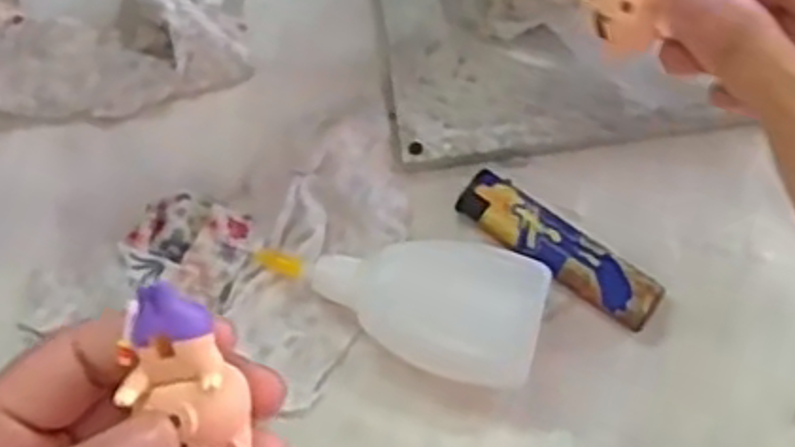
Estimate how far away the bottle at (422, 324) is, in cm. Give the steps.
Endpoints: (255, 258), (541, 327)
Actual span ~ 10.2 cm
Apparent span = sqrt((541 - 255)**2 + (327 - 258)**2) = 294 px
Focal length ~ 1100 px
Depth = focal length * actual span / apparent span = 1100 * 10.2 / 294 = 38.2 cm
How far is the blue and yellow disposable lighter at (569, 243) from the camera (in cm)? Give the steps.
Endpoints: (467, 187), (653, 315)
Actual span ~ 8.2 cm
Apparent span = sqrt((653 - 467)**2 + (315 - 187)**2) = 226 px
Depth = focal length * actual span / apparent span = 1100 * 8.2 / 226 = 39.9 cm
